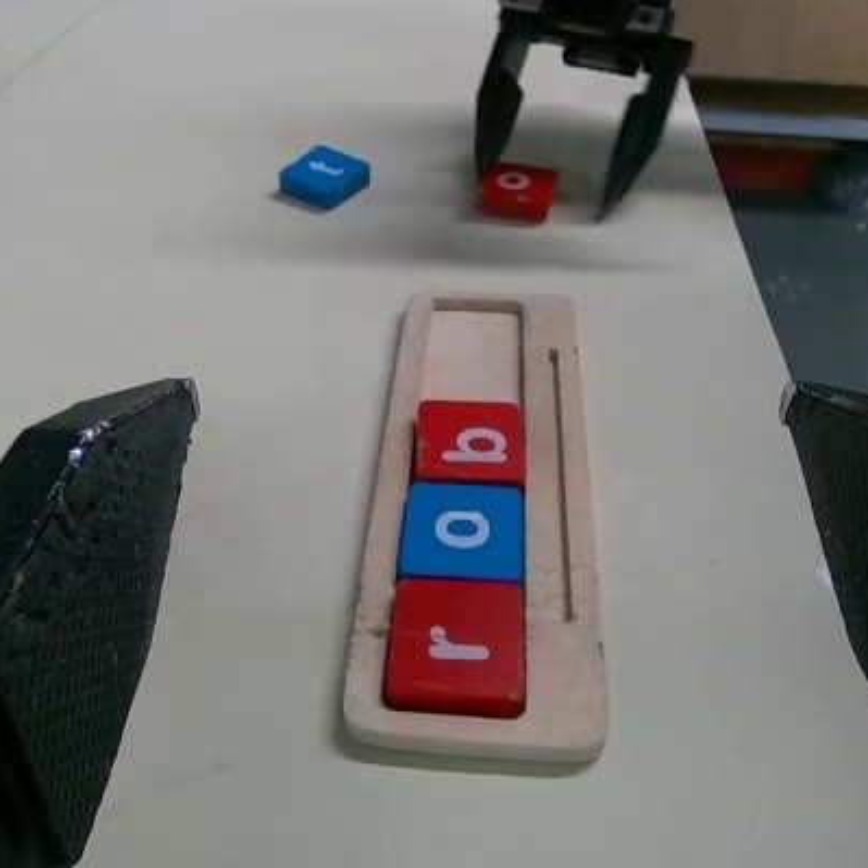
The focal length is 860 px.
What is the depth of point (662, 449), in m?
0.262
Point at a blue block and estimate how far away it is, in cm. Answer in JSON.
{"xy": [464, 529], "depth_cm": 22.6}
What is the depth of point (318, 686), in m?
0.201
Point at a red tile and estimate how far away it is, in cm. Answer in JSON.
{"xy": [453, 662], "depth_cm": 19.5}
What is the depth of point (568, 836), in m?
0.175
